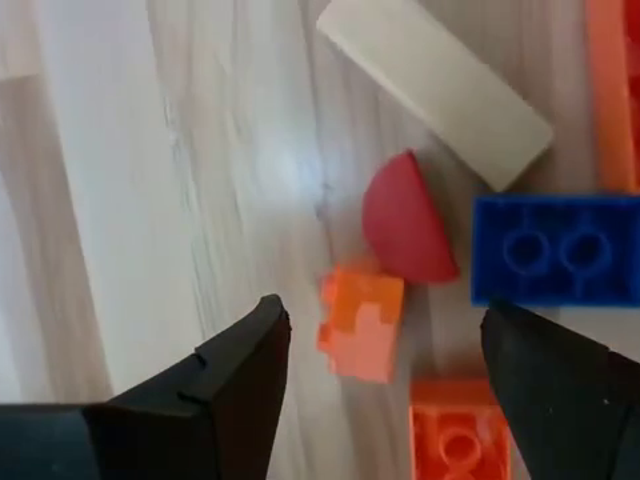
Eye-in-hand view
Query: If image x increased to the left instead, would the x of the red half-round minus the x of the blue brick at pixel (563, 250) be positive or negative?
Result: positive
Query: Which side edge of the image is the blue brick at pixel (563, 250) not nearer to than the red half-round, left or right?
Result: left
